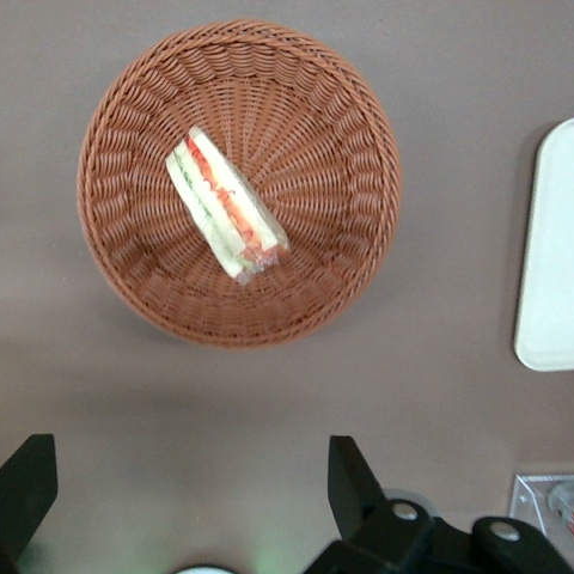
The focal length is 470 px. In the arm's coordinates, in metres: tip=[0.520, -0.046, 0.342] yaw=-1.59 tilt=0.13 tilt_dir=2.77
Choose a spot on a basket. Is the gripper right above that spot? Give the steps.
Basket: pixel (281, 104)
Going straight down, the gripper lands at: (231, 250)
Offset right in the image ≈ 0.050 m
Offset up in the image ≈ 0.141 m
Image right, in the arm's axes = (cos(yaw), sin(yaw)) = (cos(-1.59), sin(-1.59)) = (-0.019, -1.000)
Image up, in the arm's axes = (-sin(yaw), cos(yaw)) = (1.000, -0.019)
Move = offset right × image right + offset up × image up = 0.050 × (-0.019, -1.000) + 0.141 × (1.000, -0.019) = (0.140, -0.053) m
New position = tip + move = (0.520, -0.046) + (0.140, -0.053) = (0.660, -0.099) m
Distance to move = √(0.140² + (-0.053)²) = 0.150 m
Lined up (within 0.02 m)? 0.150 ≥ 0.02, so no
